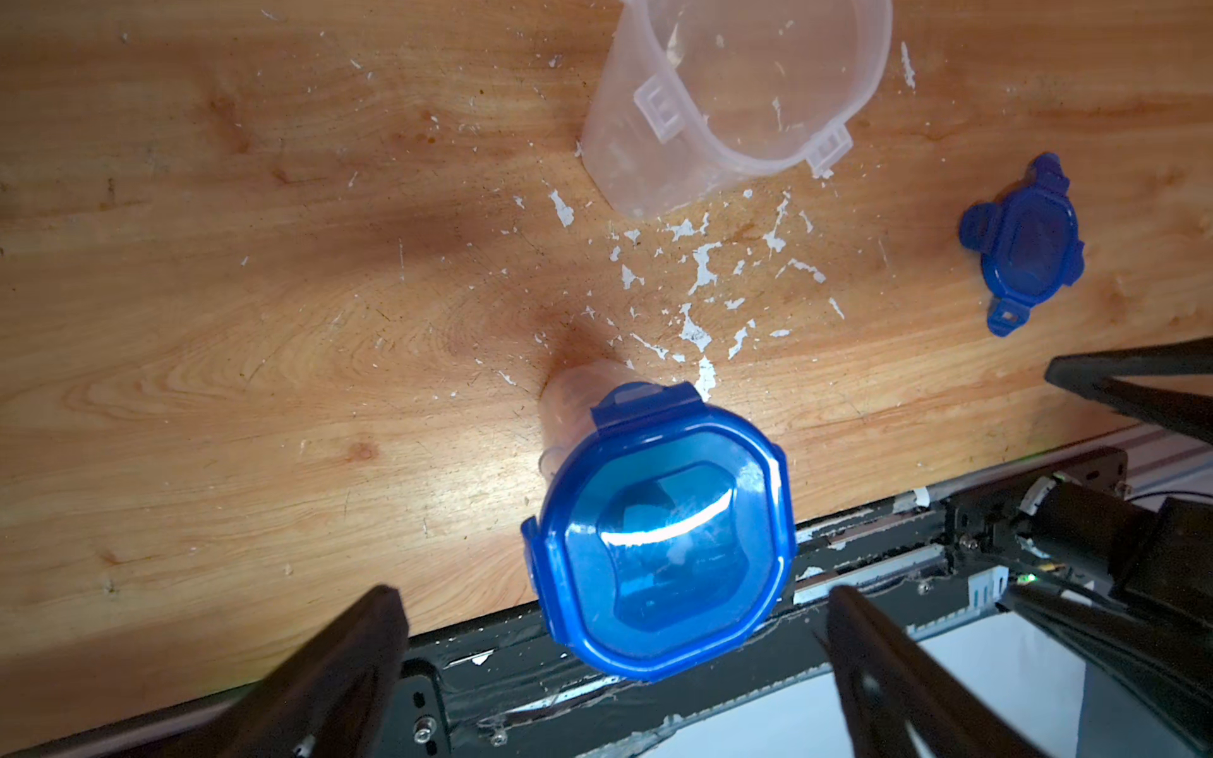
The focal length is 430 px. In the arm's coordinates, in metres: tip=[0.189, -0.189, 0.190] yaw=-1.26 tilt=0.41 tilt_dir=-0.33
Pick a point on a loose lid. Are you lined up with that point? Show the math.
Loose lid: at (1021, 243)
Spot straight below the gripper: (544, 418)
Offset right in the image ≈ 0.362 m
Offset up in the image ≈ 0.104 m
Image right, in the arm's axes = (cos(yaw), sin(yaw)) = (cos(-1.26), sin(-1.26)) = (0.306, -0.952)
Image up, in the arm's axes = (-sin(yaw), cos(yaw)) = (0.952, 0.306)
Move = offset right * image right + offset up * image up = 0.362 * (0.306, -0.952) + 0.104 * (0.952, 0.306) = (0.210, -0.313) m
Target = tip + move = (0.189, -0.189) + (0.210, -0.313) = (0.399, -0.502) m
Length of the move = sqrt(0.210^2 + (-0.313)^2) = 0.377 m
Lined up (within 0.02 m)? 0.377 >= 0.02, so no
